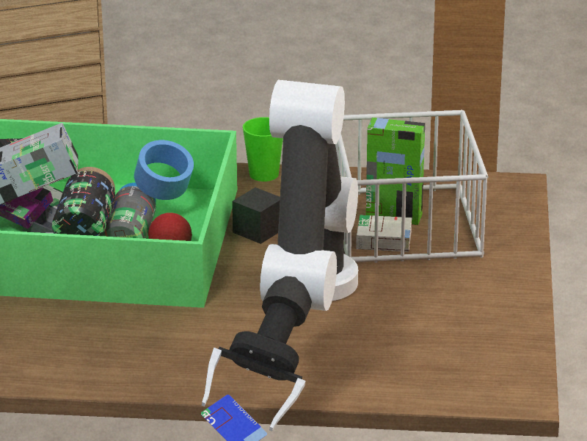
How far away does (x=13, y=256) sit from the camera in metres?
3.417

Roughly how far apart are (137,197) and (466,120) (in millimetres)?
588

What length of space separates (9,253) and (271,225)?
0.471 m

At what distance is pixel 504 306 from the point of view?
3425 millimetres

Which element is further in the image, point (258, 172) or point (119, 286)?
point (258, 172)

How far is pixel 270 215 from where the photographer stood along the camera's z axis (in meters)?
3.599

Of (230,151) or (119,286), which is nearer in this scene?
(119,286)

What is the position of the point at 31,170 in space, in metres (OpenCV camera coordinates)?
(-0.441, -0.084, 3.533)

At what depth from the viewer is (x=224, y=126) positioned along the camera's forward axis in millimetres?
5703

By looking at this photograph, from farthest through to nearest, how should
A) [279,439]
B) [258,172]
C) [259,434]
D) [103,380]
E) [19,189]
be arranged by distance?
[279,439] → [258,172] → [19,189] → [103,380] → [259,434]

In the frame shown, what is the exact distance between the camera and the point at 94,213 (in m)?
3.452

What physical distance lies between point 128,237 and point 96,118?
2124 millimetres

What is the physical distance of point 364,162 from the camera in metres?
5.524

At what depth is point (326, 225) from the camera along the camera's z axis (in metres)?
3.380

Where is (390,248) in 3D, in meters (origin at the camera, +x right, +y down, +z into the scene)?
(0.166, 0.047, 3.578)

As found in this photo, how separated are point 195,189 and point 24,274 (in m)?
0.448

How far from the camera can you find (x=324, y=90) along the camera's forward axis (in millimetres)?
3172
